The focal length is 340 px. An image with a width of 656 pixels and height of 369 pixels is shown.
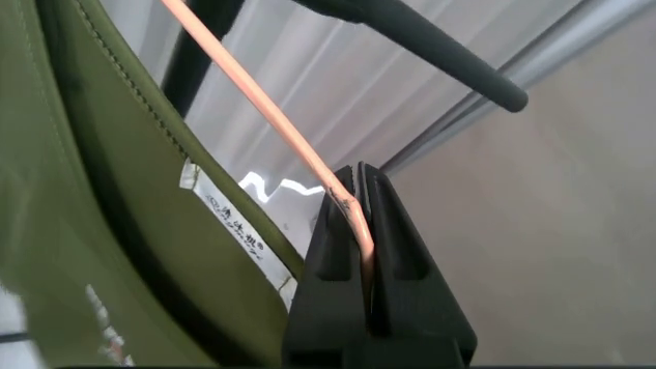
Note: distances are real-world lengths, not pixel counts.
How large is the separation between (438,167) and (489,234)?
306mm

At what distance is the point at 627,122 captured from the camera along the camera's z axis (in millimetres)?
849

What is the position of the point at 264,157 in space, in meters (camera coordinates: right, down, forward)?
(-0.271, -0.116, 1.414)

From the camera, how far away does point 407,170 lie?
4.436 feet

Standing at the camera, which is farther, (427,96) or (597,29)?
(427,96)

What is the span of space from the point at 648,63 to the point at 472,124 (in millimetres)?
464

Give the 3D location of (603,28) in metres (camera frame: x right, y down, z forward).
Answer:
(0.766, -0.434, 0.920)

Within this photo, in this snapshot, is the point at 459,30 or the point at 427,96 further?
the point at 427,96

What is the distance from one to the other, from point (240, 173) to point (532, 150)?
1.121m

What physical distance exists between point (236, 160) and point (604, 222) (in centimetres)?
124.0

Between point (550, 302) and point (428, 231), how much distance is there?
1.409ft

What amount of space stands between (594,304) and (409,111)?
851mm

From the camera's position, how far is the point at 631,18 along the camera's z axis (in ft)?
2.891

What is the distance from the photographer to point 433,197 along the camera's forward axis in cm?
124.1

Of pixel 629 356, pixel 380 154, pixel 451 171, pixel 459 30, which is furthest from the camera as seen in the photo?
pixel 380 154

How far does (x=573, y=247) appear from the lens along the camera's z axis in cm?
89.6

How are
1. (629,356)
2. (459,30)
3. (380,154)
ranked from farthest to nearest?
(380,154) > (459,30) > (629,356)

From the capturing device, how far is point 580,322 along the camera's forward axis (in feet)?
2.829

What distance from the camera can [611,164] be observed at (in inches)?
33.86

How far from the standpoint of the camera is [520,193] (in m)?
1.015

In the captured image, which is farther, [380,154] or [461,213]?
[380,154]

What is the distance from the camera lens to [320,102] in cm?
117.5

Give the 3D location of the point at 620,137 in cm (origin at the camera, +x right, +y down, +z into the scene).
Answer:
(75.4, -12.2, 85.4)
